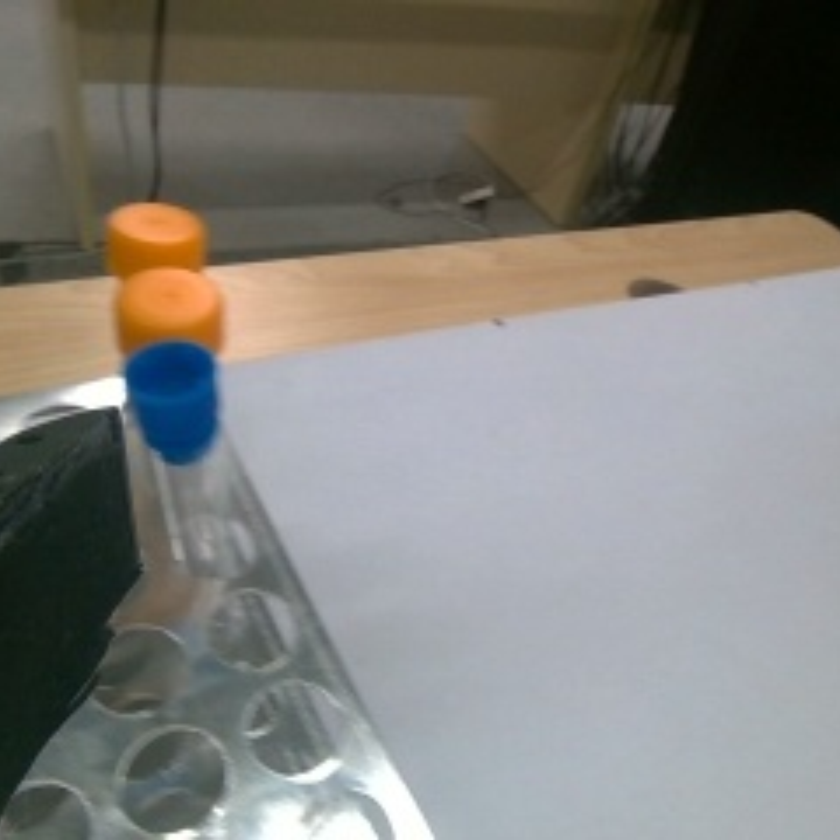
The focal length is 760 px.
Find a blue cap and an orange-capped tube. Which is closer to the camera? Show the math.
Blue cap: at (173, 369), depth ~ 14.2 cm
Orange-capped tube: at (155, 232), depth ~ 16.6 cm
Compare the depths: 14.2 < 16.6
Closer to the camera: blue cap
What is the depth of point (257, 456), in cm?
29.4
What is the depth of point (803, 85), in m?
1.283
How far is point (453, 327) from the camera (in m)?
0.384
